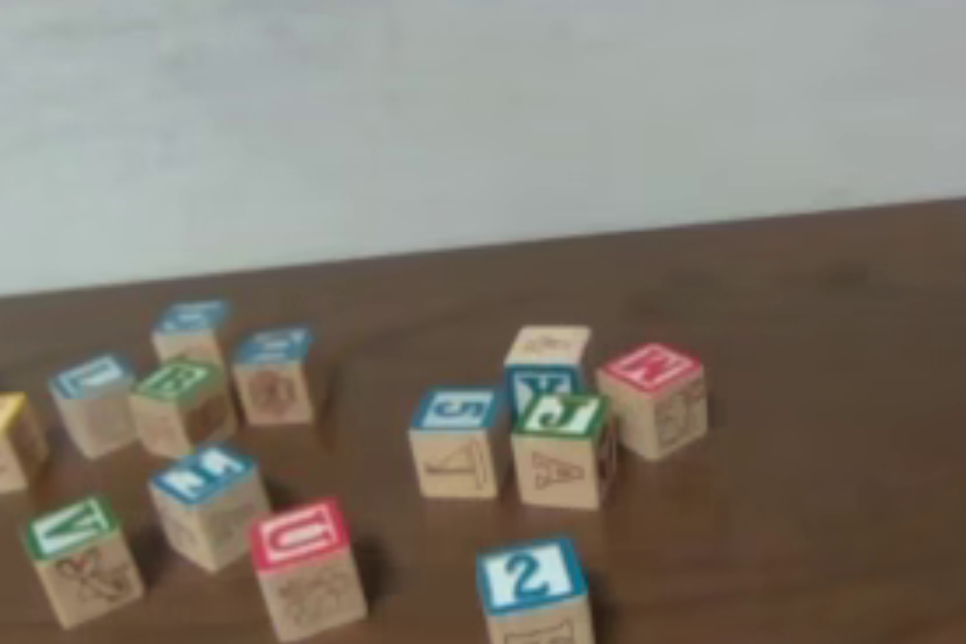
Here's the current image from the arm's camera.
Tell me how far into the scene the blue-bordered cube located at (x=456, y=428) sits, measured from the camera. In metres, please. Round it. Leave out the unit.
0.41
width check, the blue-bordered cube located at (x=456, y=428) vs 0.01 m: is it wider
yes
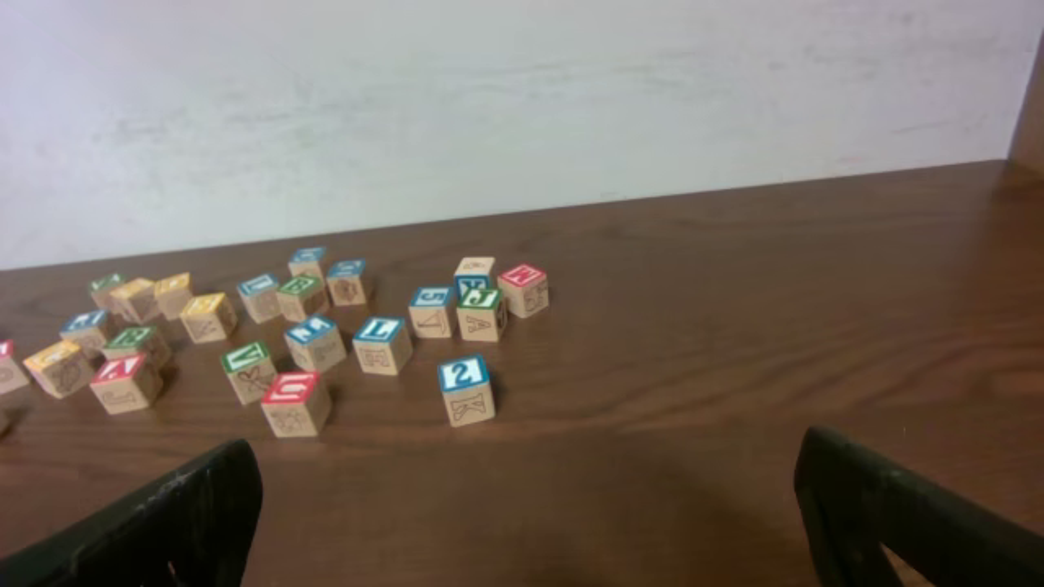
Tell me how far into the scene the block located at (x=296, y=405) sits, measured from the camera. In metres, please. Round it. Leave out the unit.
0.33
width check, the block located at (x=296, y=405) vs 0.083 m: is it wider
no
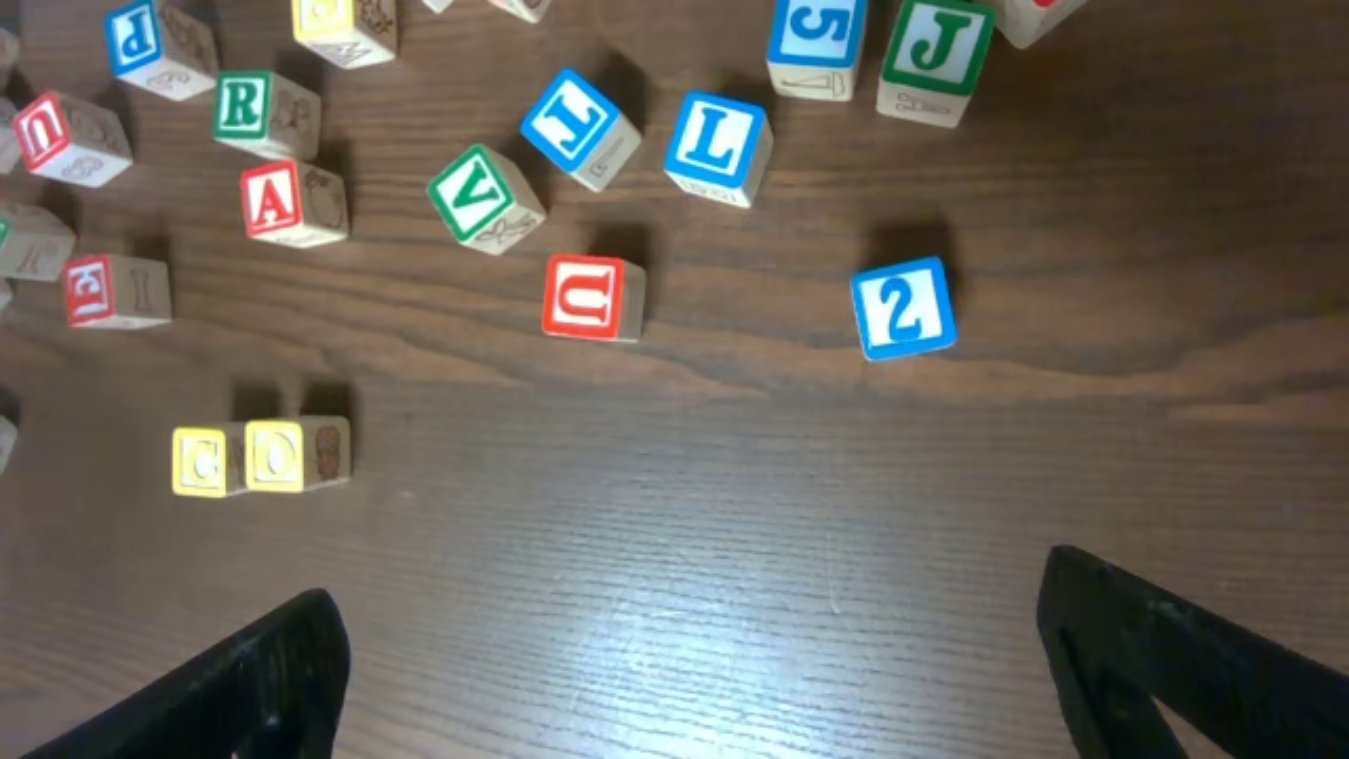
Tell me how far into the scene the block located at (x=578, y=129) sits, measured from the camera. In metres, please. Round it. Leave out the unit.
0.25
